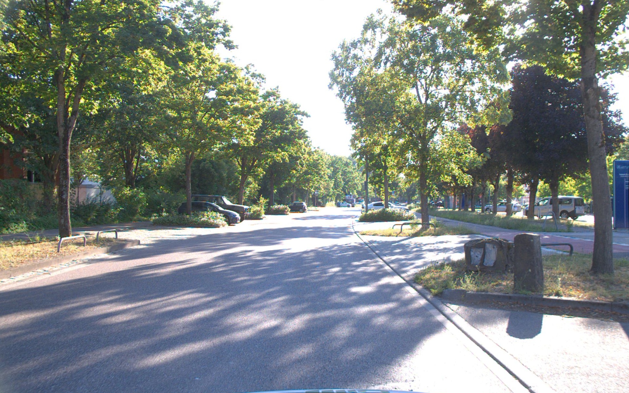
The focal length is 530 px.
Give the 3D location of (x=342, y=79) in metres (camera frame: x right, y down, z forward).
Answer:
(1.04, -4.98, 24.23)

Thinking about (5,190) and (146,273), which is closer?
(146,273)

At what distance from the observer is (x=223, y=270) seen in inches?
440

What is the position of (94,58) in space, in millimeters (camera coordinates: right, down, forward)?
(-6330, -3620, 14863)

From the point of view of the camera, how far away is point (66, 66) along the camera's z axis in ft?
52.6

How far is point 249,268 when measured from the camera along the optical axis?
11.3 metres

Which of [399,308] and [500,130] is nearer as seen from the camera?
[399,308]

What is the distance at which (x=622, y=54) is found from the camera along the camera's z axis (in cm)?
1014

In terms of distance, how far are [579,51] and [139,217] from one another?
32238 millimetres

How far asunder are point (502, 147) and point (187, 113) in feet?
68.1

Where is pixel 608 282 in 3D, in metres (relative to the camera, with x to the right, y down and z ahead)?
(4.46, 1.31, 8.16)

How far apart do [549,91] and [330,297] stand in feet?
102

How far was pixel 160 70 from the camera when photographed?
63.7 ft

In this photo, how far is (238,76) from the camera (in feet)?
105

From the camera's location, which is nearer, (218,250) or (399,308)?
(399,308)

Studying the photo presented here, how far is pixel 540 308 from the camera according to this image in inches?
284

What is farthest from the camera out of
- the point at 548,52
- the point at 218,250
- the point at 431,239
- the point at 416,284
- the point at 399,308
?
the point at 431,239

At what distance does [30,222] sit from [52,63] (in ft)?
33.9

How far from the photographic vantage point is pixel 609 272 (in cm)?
901

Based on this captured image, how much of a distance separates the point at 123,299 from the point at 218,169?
48.8 metres

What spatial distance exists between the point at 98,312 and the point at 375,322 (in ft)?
12.0

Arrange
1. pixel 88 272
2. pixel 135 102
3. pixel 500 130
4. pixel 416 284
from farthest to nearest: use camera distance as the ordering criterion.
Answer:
pixel 500 130 → pixel 135 102 → pixel 88 272 → pixel 416 284

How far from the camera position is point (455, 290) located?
832 centimetres
